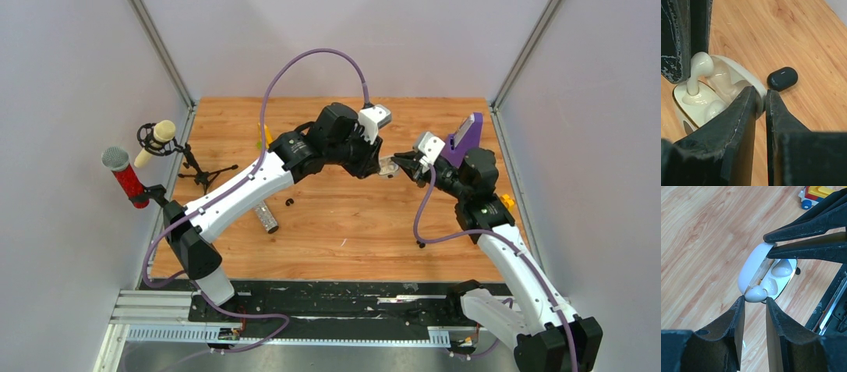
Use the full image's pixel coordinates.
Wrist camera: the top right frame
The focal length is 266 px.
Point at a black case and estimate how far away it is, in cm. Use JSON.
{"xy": [782, 78], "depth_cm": 49.3}
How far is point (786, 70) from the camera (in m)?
0.505
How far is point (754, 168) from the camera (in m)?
0.410
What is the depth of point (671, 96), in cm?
42.5
